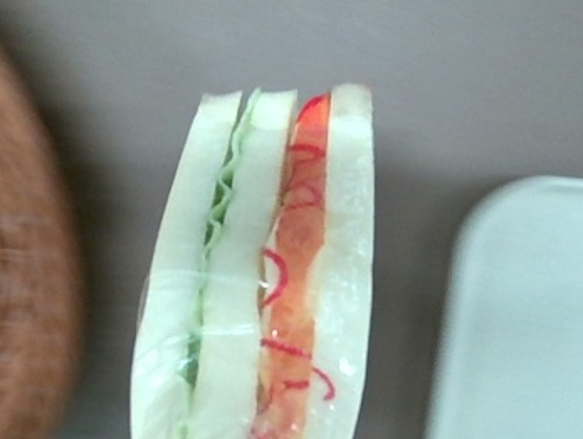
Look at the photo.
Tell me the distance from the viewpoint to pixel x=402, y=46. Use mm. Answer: Close to 267 mm.
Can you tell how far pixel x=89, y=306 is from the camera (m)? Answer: The depth is 0.292 m.
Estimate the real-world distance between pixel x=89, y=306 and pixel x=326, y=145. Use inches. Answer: Around 6.7 in.
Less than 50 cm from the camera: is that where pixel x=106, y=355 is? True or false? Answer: True.
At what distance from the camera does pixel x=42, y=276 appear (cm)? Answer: The depth is 22.8 cm.
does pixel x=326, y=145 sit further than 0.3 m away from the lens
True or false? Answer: False.
